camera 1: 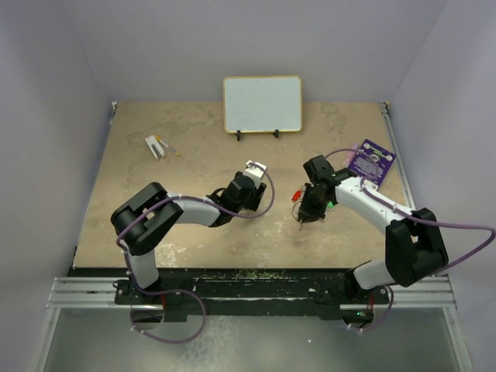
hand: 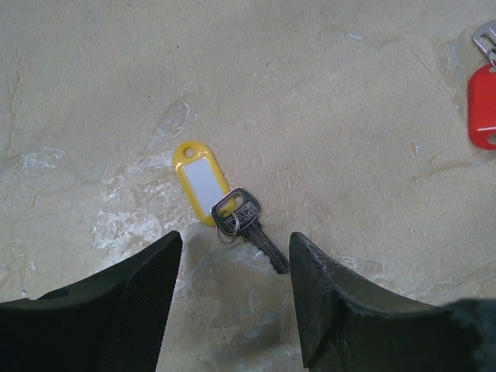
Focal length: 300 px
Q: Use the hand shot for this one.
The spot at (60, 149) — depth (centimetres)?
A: About 16.8 centimeters.
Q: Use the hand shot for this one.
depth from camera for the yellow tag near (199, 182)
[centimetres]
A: Roughly 16.3 centimeters.
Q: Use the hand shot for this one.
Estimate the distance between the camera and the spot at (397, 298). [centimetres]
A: Close to 7.3 centimeters.
